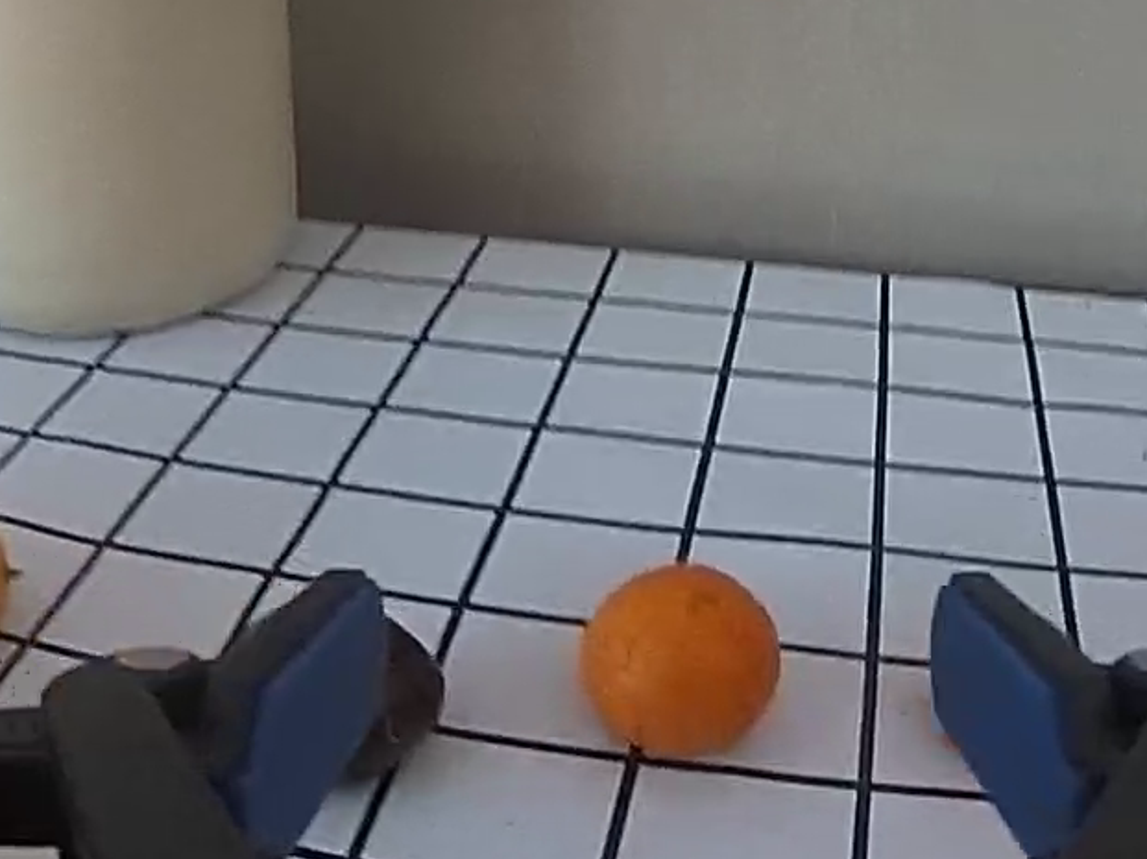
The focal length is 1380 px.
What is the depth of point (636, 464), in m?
0.371
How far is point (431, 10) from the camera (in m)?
0.501
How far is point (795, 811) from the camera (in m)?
0.258
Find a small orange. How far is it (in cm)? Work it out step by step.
Location: (678, 649)
Edges: (611, 730), (748, 592)
Apparent span = sqrt((748 - 611)^2 + (730 - 592)^2) = 194 px
True span ≈ 3.9 cm
Depth = focal length * true span / apparent span = 1380 * 3.9 / 194 = 27.7 cm
